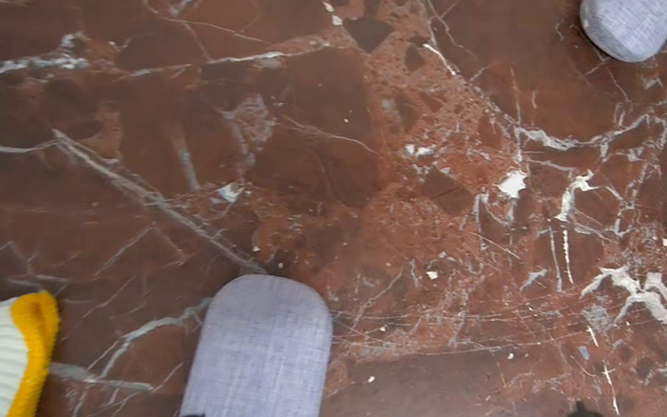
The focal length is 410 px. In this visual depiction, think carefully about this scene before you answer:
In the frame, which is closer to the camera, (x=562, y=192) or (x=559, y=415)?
(x=559, y=415)

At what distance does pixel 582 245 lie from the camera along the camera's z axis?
0.810 feet

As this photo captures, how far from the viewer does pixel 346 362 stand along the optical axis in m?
0.23

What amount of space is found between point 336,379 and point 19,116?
0.21 meters

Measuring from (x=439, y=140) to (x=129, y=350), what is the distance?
201mm

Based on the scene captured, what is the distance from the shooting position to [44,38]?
24.3cm

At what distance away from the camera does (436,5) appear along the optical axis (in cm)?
26.8

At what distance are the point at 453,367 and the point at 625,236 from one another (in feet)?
0.48

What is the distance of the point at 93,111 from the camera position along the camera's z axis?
9.39 inches

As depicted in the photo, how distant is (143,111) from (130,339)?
0.11m

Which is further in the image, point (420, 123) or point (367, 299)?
point (420, 123)

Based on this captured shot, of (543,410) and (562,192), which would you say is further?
(562,192)

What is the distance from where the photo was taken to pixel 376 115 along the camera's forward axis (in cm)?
25.1

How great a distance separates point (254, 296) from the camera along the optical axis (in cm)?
19.9

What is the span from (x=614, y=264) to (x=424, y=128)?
152 mm

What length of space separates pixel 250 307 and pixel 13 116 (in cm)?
15.8

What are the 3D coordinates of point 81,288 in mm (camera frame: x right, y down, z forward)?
(-122, 37, 223)

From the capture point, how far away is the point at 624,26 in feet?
0.80

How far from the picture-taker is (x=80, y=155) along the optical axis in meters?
0.23

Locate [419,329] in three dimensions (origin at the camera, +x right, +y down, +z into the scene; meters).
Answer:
(0.051, 0.065, 0.231)

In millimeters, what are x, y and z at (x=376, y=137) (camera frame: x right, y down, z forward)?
(28, -41, 248)
